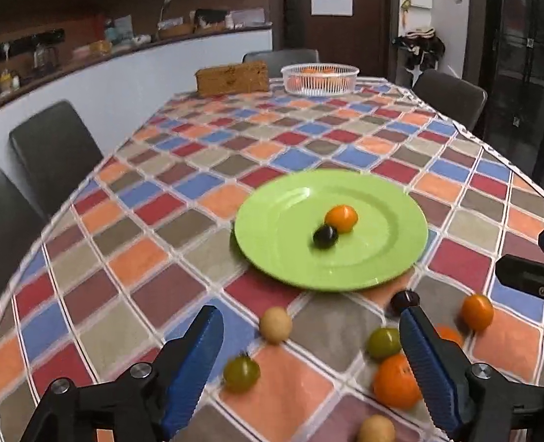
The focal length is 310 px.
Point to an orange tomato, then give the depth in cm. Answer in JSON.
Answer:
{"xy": [342, 218], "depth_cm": 32.7}

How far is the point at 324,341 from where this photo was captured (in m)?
0.237

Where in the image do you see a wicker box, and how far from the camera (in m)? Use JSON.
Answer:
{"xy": [232, 79], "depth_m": 0.969}

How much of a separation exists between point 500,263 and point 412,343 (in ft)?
0.295

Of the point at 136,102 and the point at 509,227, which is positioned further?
the point at 136,102

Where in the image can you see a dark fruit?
(404, 300)

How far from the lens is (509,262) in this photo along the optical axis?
0.127 m

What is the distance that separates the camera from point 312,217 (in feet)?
1.214

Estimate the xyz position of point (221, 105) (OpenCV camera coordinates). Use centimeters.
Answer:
(-16.3, -35.7, 89.2)

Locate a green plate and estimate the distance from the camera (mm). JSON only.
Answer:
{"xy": [275, 242], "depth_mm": 333}

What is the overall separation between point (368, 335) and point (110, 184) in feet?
1.704

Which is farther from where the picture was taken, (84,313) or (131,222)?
(131,222)

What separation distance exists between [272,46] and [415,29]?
1.115 m

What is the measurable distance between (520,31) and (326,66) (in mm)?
1287

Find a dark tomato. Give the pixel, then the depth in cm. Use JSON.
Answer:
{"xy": [326, 236], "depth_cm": 31.1}

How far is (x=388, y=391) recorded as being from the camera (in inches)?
6.71

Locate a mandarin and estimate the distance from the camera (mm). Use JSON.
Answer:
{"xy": [395, 382], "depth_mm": 170}

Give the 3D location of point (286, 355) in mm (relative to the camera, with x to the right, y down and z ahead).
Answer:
(10, 109, 230)

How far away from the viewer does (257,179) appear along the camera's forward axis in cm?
47.1

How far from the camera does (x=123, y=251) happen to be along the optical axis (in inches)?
14.14

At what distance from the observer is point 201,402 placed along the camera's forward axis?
7.94 inches

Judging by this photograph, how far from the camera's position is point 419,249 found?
28.4 centimetres
